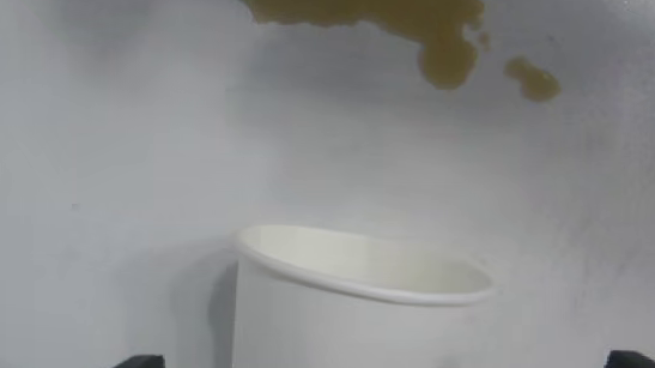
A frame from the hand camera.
<question>What's your best estimate of how long the stain located at column 541, row 86 is? Reply in plain English.</question>
<answer>Estimated 1.8 cm.</answer>
